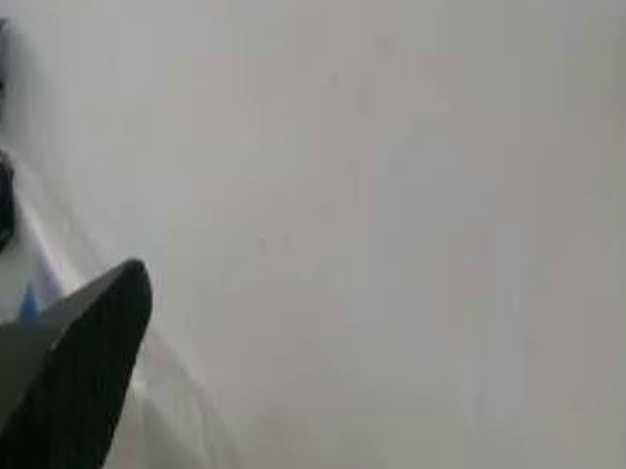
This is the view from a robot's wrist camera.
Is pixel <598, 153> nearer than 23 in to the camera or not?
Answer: yes
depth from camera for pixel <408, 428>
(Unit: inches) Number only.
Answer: 18.2
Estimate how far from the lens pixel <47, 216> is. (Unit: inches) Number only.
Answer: 18.7
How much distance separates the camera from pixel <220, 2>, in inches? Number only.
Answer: 17.5
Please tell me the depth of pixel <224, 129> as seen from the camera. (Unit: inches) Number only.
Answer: 17.9
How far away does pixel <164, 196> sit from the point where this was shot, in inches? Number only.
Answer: 18.3
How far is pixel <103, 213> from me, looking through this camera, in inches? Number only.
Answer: 18.6
